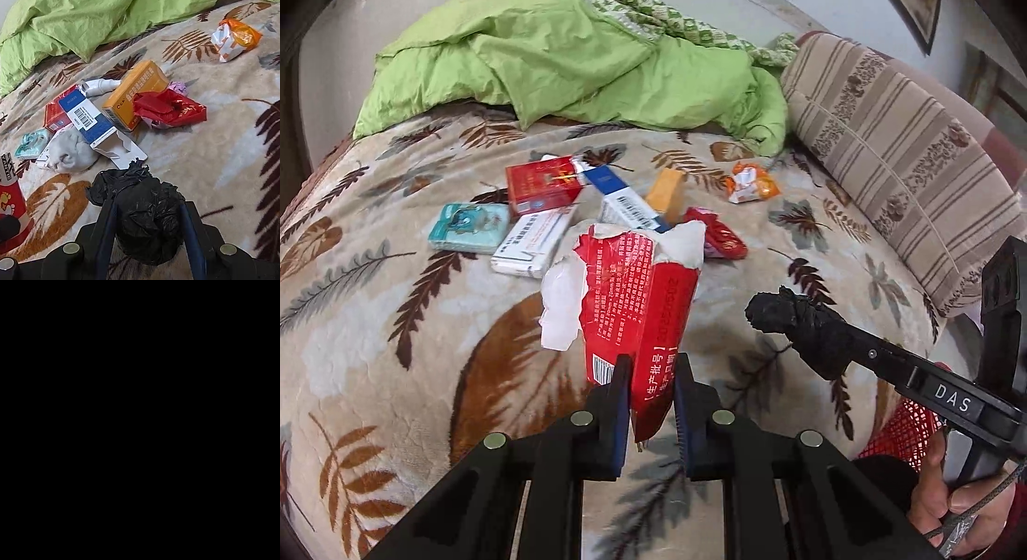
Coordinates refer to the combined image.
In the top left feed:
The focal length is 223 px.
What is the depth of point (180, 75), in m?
0.330
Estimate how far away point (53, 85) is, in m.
0.539
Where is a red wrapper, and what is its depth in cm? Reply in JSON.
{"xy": [173, 110], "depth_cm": 25.4}
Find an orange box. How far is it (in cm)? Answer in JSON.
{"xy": [133, 89], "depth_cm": 28.6}
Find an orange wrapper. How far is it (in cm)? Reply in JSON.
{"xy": [236, 37], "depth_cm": 27.5}
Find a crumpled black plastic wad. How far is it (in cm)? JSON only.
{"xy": [148, 216], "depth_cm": 11.2}
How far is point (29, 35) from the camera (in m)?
0.550
